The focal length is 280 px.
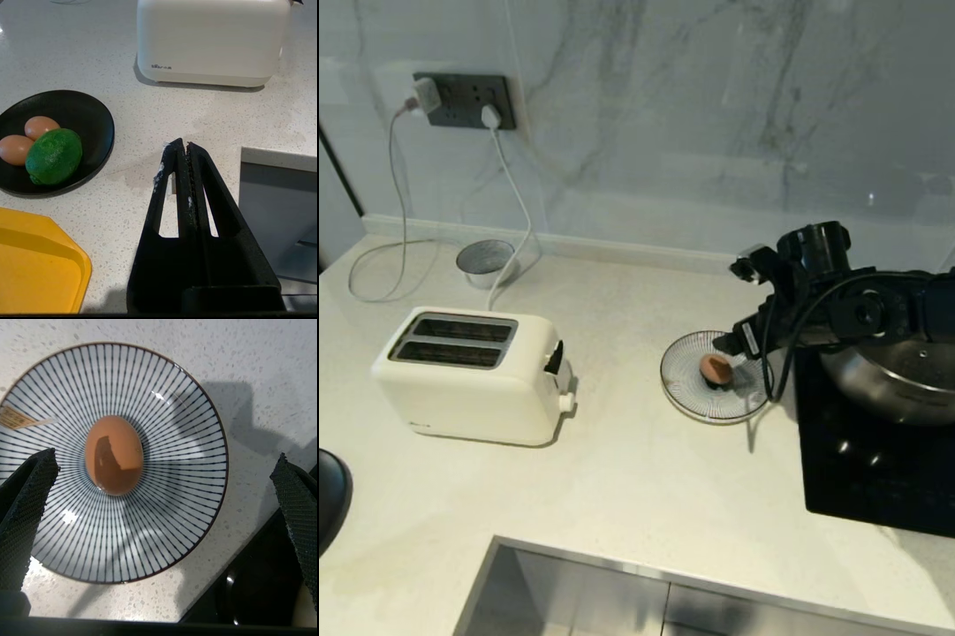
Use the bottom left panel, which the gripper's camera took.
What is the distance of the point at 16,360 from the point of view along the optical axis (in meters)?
0.223

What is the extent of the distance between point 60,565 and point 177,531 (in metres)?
0.095

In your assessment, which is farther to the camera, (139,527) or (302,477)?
(139,527)

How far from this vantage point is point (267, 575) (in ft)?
0.794

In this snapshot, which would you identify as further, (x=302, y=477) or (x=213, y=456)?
(x=213, y=456)

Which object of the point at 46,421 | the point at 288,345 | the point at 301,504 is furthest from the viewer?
the point at 288,345

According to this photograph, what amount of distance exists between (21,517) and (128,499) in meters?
0.148

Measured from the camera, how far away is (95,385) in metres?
0.225

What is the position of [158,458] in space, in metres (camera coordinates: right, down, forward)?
(-0.001, -0.016, 0.240)

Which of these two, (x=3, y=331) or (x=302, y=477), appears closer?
(x=302, y=477)

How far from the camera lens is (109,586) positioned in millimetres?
231

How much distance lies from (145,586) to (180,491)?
0.084 meters

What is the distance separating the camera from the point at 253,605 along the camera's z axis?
240 mm

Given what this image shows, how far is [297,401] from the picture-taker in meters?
0.259

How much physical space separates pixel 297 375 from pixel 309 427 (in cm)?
4.8

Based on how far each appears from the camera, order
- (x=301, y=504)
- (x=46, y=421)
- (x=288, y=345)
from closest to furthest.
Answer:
(x=301, y=504) → (x=46, y=421) → (x=288, y=345)

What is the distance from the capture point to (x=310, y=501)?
97 mm

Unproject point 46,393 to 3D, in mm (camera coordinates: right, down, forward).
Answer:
(-85, -64, 210)

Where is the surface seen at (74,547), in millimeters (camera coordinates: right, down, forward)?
(-68, 56, 221)

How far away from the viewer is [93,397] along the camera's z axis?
22.5 cm

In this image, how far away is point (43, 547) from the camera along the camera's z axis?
21.2 cm

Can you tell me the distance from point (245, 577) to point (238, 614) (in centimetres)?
3.0

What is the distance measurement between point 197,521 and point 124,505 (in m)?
0.061
